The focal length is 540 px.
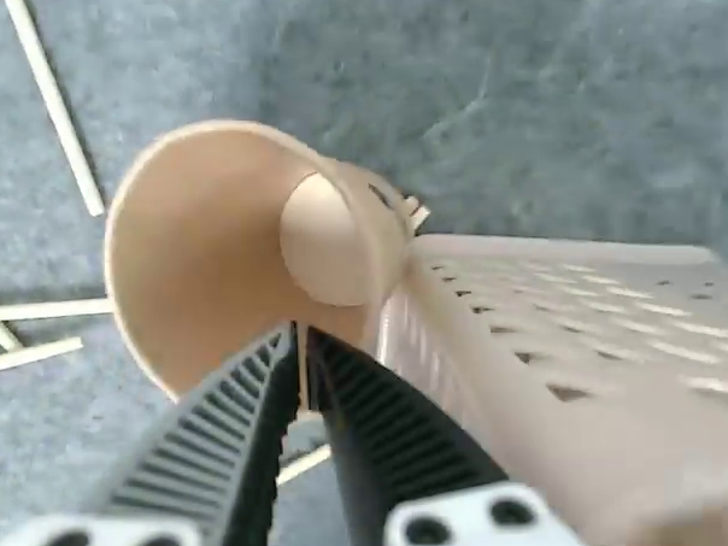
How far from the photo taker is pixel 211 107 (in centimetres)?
20.0

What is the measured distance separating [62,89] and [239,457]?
17.2 centimetres

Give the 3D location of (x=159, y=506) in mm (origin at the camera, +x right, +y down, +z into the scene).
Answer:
(-30, 35, 80)

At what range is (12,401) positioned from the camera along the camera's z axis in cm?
22.4

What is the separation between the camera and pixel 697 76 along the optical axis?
19.3 centimetres

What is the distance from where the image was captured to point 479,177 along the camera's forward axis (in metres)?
0.203

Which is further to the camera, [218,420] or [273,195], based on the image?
[273,195]

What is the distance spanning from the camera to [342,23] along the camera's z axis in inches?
7.59

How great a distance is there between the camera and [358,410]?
0.101m

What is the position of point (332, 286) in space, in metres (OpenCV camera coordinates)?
(-0.013, 0.005, 0.214)

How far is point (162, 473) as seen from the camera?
0.283ft

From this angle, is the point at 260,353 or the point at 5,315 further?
the point at 5,315

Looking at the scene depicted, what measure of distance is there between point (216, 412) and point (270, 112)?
133 mm

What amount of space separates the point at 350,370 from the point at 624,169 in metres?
0.145

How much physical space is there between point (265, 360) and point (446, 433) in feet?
0.146

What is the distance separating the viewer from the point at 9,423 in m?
0.227
